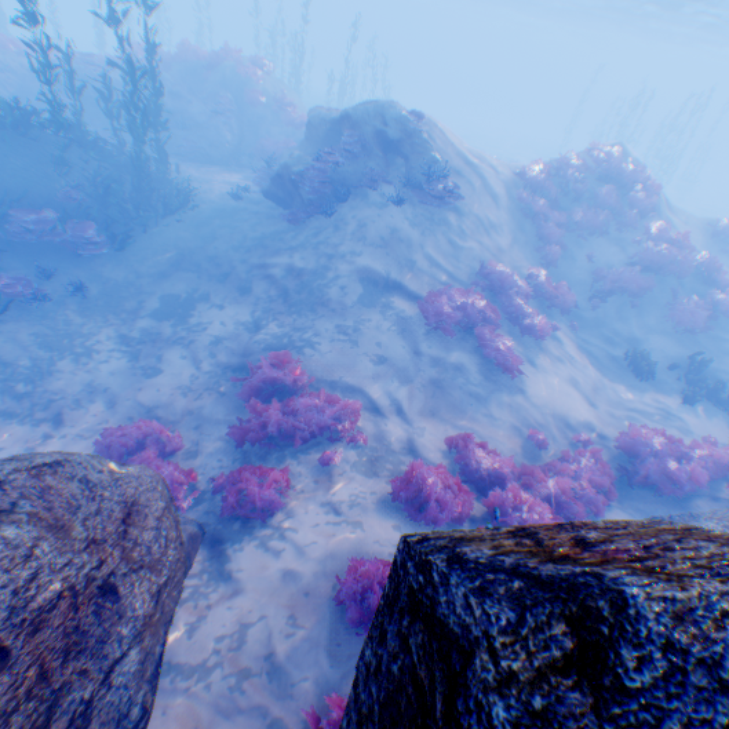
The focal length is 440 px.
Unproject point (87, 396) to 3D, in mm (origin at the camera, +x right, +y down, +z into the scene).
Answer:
(-6402, 697, 10525)

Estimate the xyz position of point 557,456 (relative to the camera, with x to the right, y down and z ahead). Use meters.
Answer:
(4.36, 2.05, 9.93)

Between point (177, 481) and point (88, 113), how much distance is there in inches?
868

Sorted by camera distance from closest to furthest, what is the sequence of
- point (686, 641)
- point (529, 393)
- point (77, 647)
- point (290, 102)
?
point (686, 641)
point (77, 647)
point (529, 393)
point (290, 102)

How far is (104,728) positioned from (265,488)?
3989 millimetres

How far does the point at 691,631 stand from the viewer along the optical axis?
1.30 metres

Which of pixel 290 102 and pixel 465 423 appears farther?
pixel 290 102

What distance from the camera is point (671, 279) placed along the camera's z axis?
15972mm

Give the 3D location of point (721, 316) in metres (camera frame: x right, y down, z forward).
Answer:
(13.02, -1.79, 15.54)

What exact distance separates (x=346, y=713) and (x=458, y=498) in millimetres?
5667

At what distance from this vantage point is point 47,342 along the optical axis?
11.2 metres

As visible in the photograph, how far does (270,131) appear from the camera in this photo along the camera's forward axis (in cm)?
2224

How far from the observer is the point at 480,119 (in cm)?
5984

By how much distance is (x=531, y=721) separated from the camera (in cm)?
123

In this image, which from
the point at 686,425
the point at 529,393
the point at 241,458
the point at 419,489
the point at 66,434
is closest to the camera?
the point at 419,489

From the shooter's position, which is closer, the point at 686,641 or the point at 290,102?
the point at 686,641

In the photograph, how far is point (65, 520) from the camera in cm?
412

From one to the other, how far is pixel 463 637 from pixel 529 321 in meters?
12.5

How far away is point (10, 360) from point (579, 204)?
19370 mm

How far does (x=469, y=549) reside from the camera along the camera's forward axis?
5.96ft

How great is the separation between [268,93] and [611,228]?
18.5 metres

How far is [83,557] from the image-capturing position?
13.0 feet

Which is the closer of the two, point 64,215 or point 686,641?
point 686,641
